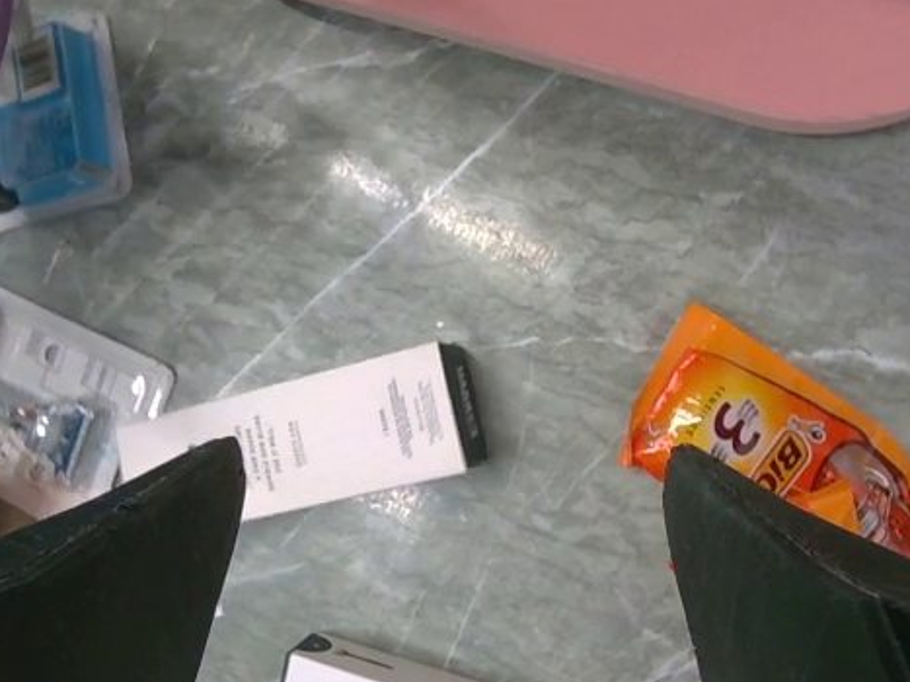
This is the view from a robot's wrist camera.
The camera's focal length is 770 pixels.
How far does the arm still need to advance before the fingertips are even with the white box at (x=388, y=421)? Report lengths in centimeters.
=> Close to 10.7 cm.
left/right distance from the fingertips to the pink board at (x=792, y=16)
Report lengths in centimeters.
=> Estimate: 12.7 cm right.
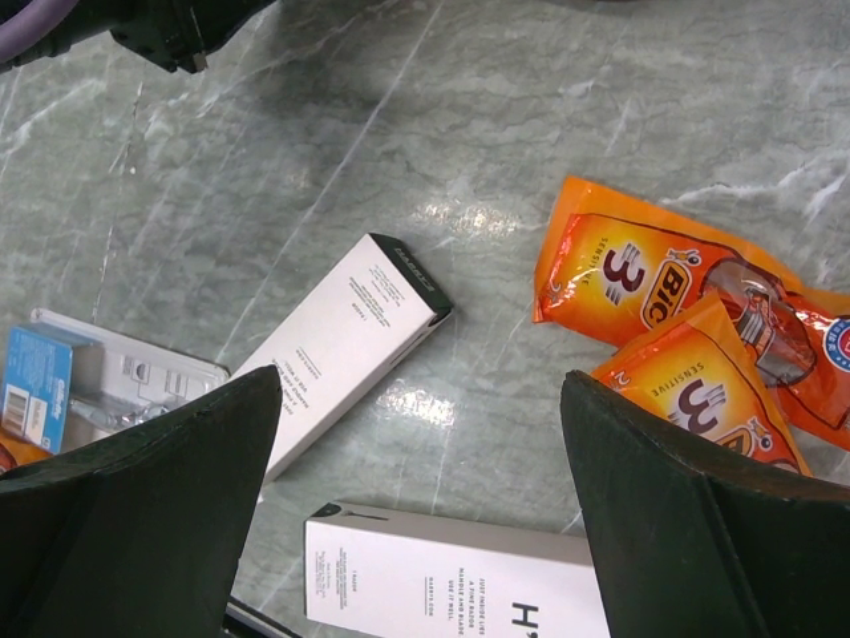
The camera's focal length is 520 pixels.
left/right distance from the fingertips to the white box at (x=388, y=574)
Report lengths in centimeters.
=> Estimate: 1.9 cm left.
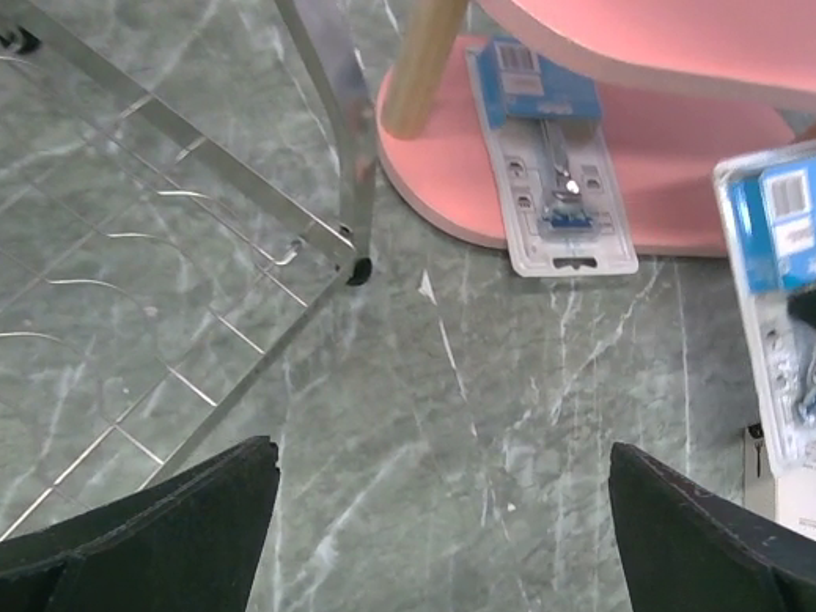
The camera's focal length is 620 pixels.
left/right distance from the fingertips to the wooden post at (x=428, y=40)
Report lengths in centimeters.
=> Estimate: 2.1 cm left.
